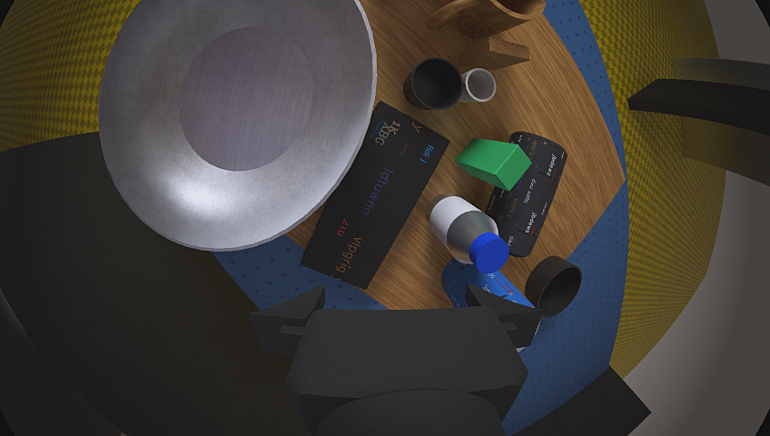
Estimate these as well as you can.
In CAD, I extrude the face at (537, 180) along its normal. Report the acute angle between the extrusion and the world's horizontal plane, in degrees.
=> 65°
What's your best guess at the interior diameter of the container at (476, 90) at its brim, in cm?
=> 2.8 centimetres
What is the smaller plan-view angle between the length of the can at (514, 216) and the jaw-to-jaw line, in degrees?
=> 74°
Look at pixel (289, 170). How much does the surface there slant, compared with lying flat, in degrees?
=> 35°
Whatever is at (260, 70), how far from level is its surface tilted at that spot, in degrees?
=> 0°
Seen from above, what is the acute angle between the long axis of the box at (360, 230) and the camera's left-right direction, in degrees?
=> 62°
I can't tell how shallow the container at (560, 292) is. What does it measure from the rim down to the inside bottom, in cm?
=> 3.5 centimetres
